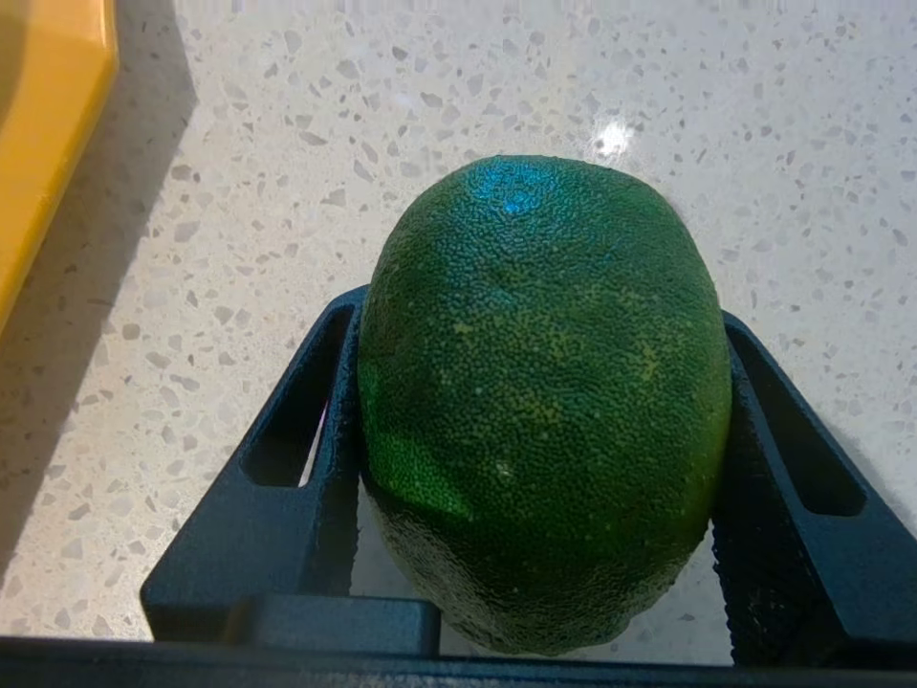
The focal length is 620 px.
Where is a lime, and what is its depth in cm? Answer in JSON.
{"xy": [539, 401], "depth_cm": 7.8}
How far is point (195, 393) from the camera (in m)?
0.140
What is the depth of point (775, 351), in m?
0.164
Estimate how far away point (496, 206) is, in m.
0.088
